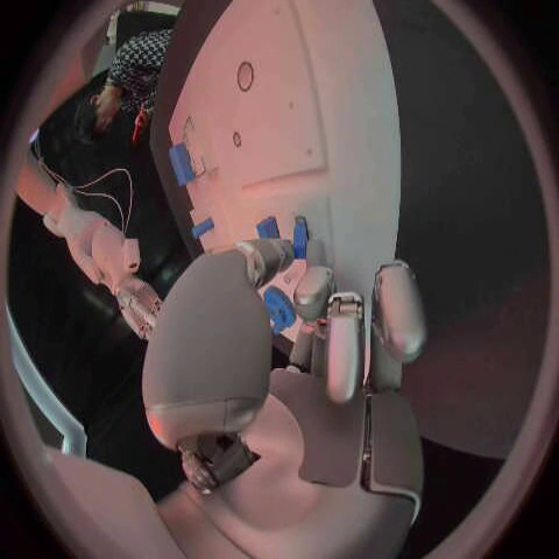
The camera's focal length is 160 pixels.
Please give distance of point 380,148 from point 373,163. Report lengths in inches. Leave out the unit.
0.4
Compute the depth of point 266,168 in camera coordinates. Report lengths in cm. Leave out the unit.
13.1
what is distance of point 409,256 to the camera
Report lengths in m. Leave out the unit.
0.093
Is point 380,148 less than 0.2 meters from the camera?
yes
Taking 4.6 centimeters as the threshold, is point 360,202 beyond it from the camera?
yes
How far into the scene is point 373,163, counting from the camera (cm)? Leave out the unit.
8.1
